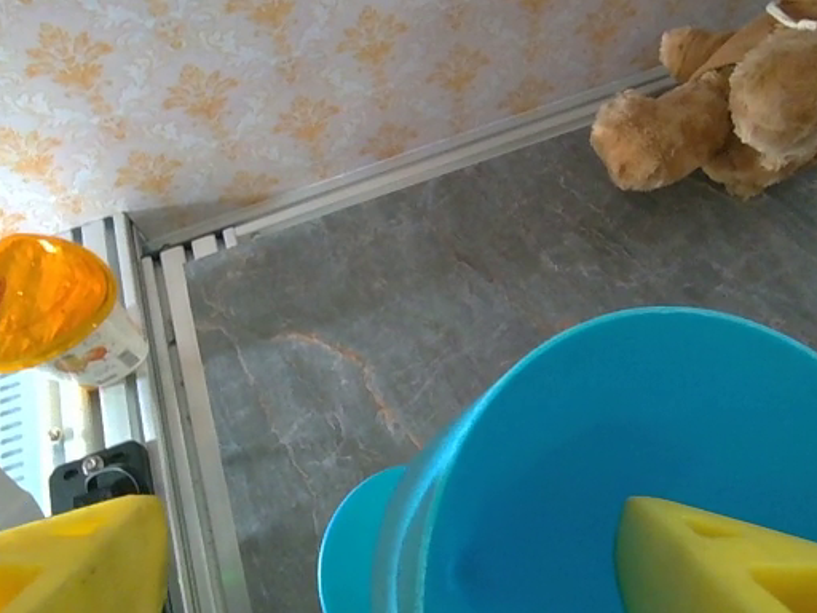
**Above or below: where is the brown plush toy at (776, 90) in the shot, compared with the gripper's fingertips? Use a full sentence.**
The brown plush toy at (776, 90) appears above the gripper's fingertips in the shot.

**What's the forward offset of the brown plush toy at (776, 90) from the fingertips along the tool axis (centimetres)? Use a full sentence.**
The fingertips would draw even with the brown plush toy at (776, 90) after a forward move of 29.0 centimetres.

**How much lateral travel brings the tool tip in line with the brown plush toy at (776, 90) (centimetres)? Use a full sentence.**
Measured left/right from the fingertips, the brown plush toy at (776, 90) sits 21.4 centimetres right.

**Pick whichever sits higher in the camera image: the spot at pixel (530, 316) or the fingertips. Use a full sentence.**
The spot at pixel (530, 316) is higher in the camera image.

